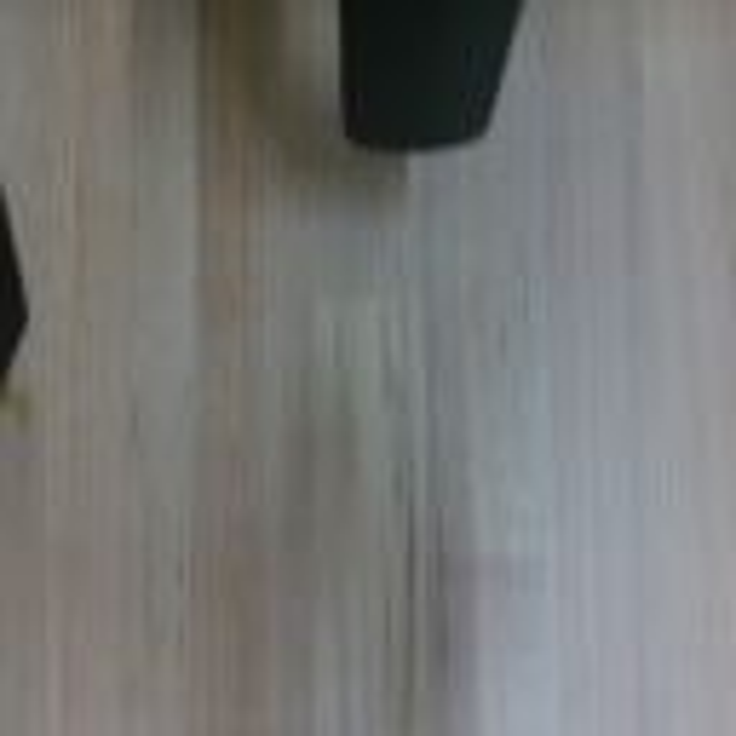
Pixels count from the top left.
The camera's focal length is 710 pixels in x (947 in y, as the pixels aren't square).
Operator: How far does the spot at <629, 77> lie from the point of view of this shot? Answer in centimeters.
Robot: I'd say 21.0cm.
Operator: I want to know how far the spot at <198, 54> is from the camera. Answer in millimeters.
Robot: Roughly 210mm.
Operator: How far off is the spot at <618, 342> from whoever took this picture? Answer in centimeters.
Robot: Estimated at 20.2cm.
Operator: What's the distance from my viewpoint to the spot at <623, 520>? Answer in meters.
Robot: 0.197m or so.
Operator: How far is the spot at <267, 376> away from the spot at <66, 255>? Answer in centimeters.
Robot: roughly 6.3cm
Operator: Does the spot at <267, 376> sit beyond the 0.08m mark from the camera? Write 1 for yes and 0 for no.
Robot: 1
